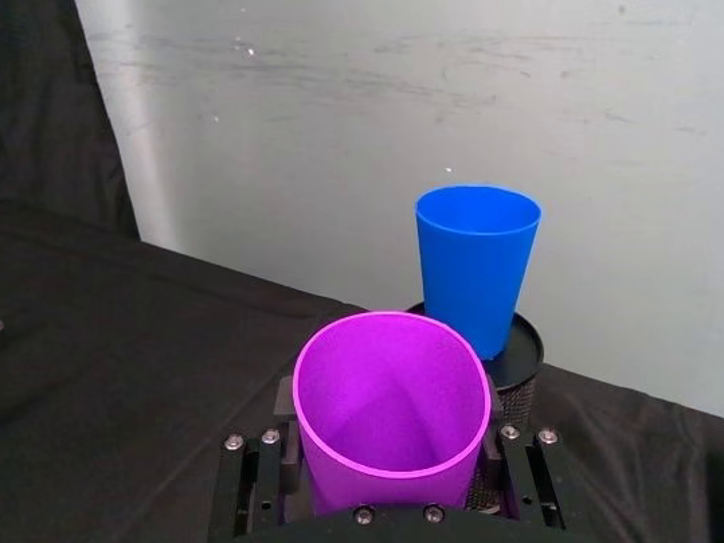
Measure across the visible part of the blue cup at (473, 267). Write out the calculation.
Real span: about 5.3 cm
Endpoints: (419, 253), (522, 281)
Span in the image = sqrt((522 - 419)^2 + (281 - 253)^2) = 107 px
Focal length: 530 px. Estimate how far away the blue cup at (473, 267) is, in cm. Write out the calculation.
Distance = focal length * real span / span in the image = 530 * 5.3 / 107 = 26.3 cm
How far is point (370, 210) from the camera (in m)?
0.814
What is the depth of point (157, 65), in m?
0.907
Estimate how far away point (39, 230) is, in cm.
66.3
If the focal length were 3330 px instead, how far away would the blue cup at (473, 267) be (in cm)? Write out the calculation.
Distance = focal length * real span / span in the image = 3330 * 5.3 / 107 = 164.9 cm
